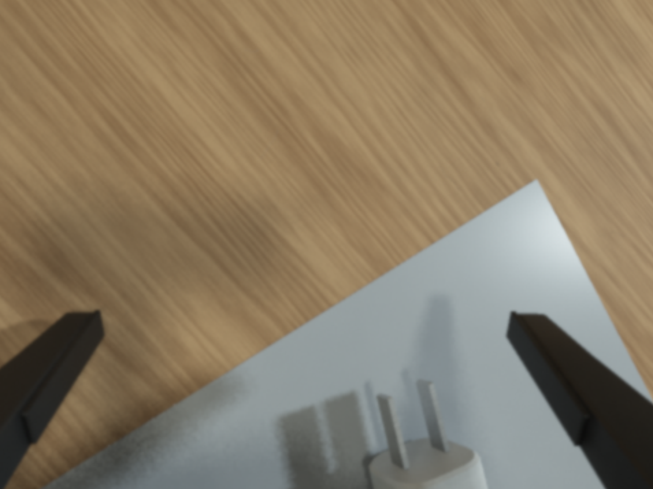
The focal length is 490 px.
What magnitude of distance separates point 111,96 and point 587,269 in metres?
0.17

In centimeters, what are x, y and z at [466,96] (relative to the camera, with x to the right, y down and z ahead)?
(5.0, -5.3, 17.3)

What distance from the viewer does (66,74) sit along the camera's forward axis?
122 mm

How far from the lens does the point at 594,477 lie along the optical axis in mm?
171

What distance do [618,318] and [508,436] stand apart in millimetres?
65

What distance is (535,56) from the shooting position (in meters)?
0.19

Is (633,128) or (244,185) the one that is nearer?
(244,185)

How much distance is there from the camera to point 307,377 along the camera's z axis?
0.14 m

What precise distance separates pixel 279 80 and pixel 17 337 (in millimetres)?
98

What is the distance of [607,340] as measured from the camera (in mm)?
182

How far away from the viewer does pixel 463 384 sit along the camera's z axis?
0.16m

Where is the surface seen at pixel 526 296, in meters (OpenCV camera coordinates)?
(0.068, 0.017, 0.170)

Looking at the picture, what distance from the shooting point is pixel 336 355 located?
0.14 meters

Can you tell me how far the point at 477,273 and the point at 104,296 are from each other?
114 mm

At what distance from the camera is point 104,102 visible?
4.92 inches

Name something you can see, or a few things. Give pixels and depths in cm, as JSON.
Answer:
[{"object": "charger", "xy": [430, 484], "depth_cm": 11.8}]
